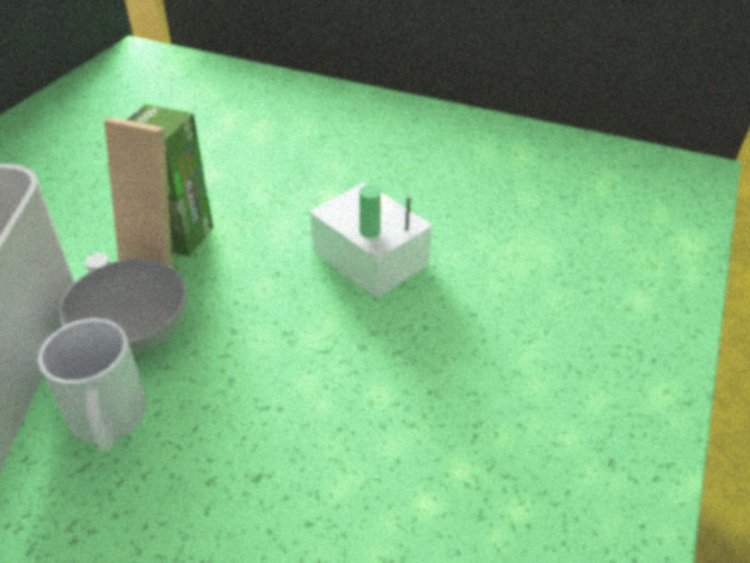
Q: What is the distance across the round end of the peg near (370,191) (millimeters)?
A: 24
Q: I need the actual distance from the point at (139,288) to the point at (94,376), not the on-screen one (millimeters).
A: 198
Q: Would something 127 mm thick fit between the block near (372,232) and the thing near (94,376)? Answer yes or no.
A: yes
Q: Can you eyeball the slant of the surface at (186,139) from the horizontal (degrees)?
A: 90
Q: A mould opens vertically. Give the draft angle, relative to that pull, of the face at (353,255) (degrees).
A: 0
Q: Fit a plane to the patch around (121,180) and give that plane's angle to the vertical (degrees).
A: 14
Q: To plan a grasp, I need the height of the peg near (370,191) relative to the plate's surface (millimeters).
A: 52
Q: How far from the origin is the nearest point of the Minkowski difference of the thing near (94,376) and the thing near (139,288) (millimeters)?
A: 8
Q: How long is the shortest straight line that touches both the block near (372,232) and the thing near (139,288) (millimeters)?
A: 156
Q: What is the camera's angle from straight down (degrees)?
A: 47
